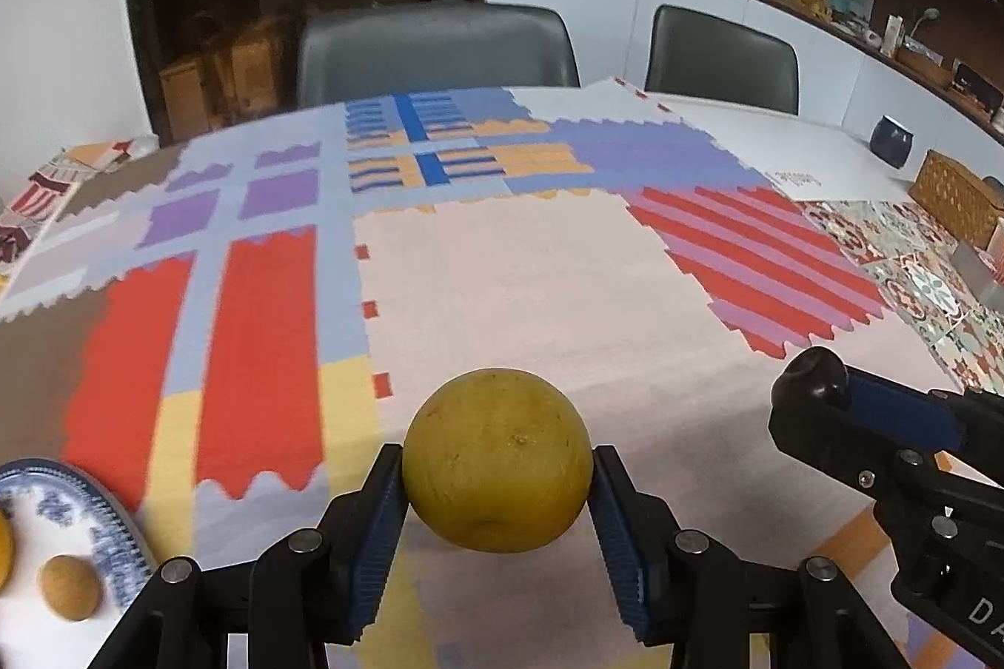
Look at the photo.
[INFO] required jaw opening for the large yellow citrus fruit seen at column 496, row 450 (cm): 5
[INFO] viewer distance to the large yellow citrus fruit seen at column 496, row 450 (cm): 10
